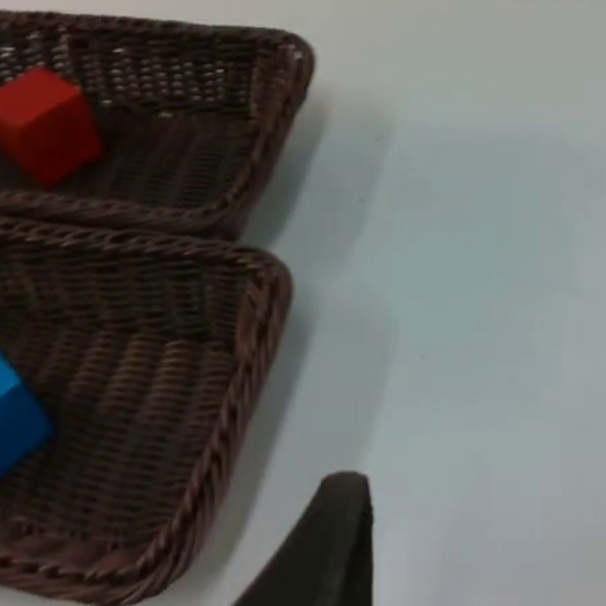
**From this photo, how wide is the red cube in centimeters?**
Just about 6.7 centimetres.

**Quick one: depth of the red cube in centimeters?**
Depth: 53.1 centimetres.

